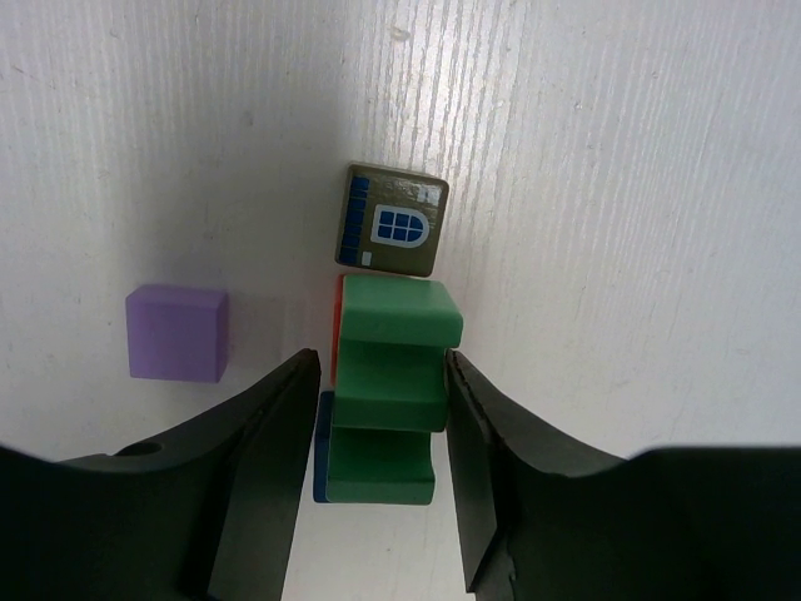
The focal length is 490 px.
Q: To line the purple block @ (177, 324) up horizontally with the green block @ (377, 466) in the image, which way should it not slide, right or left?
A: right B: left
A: B
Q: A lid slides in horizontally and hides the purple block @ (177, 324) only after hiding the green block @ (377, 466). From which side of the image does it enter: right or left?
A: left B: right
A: B
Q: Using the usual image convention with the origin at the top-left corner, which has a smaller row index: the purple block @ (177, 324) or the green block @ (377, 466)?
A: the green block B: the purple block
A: B
